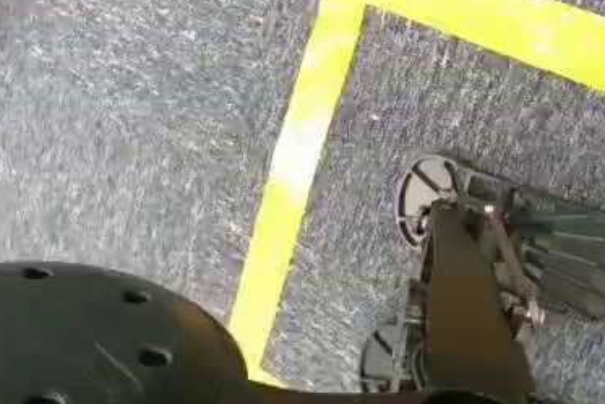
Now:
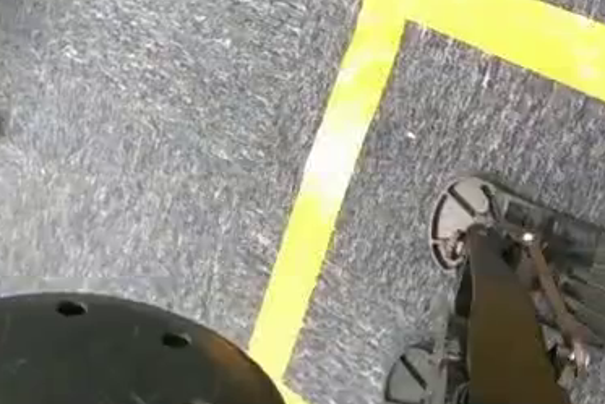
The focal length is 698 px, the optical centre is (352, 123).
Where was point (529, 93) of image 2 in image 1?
[487, 70]
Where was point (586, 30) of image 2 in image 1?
[538, 6]
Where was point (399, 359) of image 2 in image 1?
[373, 336]
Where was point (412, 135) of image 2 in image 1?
[376, 117]
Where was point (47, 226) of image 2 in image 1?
[21, 226]
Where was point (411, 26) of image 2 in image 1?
[370, 10]
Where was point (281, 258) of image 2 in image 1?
[254, 245]
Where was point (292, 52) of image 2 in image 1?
[256, 41]
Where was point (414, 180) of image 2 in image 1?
[379, 161]
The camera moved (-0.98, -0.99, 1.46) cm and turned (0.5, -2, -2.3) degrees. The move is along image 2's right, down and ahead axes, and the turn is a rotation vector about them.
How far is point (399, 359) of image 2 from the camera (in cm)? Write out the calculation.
In image 1: (373, 336)
Lens distortion: small
Corrected for the turn = (373, 336) rotated by (-0.5, 2, 2.3) degrees = (389, 344)
Parallax in y = 344 − 359 = -15 px
Pixels from centre = 344 − 123 = 221 px
Depth = (focal length × move down − pixels from centre × move ahead) / parallax = (698 × (-0.99) − 221 × 1.46) / (-15) = (-691.02 − 322.66) / (-15) = -1013.68 / (-15) = 67.6 cm
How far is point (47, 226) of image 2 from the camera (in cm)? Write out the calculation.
In image 1: (21, 226)
Lens distortion: small
Corrected for the turn = (21, 226) rotated by (-0.5, 2, 2.3) degrees = (46, 218)
Parallax in y = 218 − 226 = -8 px, too small to triangulate
Depth ≈ 105.5 cm
